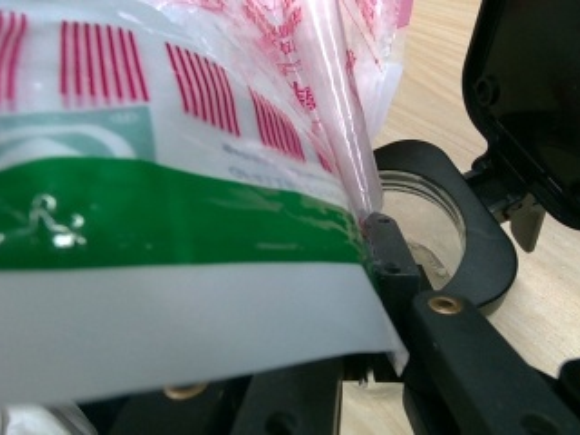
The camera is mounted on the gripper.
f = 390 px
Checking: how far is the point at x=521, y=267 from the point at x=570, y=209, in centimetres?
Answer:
The distance is about 10.1 centimetres.
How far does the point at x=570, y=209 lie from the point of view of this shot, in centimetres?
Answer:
The camera is 10.8 centimetres from the point at x=570, y=209.
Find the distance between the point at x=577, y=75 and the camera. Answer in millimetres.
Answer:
It's about 95 millimetres away.
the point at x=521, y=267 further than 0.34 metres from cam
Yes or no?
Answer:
no
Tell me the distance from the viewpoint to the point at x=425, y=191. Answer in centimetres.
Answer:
Estimated at 14.8 centimetres.
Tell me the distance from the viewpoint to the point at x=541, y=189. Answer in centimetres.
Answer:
Depth: 11.7 centimetres.
